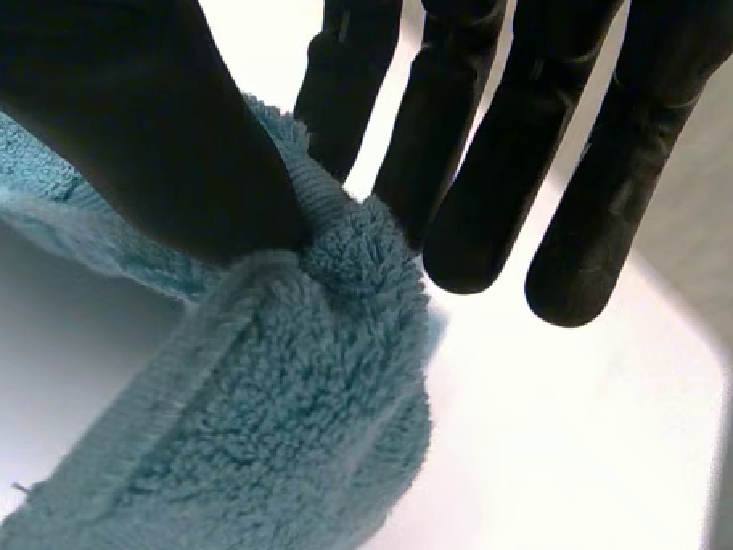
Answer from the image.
Input: How much is the distance from the spot at (590,336) to the spot at (558,460)? (in cm) Answer in JSON.
Output: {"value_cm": 15.4}
Input: Is the camera closer to the spot at (521,529) than to the spot at (658,507)? Answer in JSON.
Output: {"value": true}
Input: Compute the depth of the spot at (613,399) in camera coordinates. (in cm) Answer in JSON.
Output: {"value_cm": 50.1}
Input: Depth to the spot at (590,336), please. (in cm) Answer in JSON.
Output: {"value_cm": 54.1}
Input: what is distance of the spot at (658,388) to the camera
(in cm) Answer in JSON.
Output: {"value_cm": 55.5}
Input: What's the distance from my viewpoint to the spot at (558,460)? (in cm) Answer in JSON.
Output: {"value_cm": 42.0}
Input: Could you estimate how far the spot at (690,307) is from the camera? (in cm) Answer in JSON.
Output: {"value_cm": 69.5}
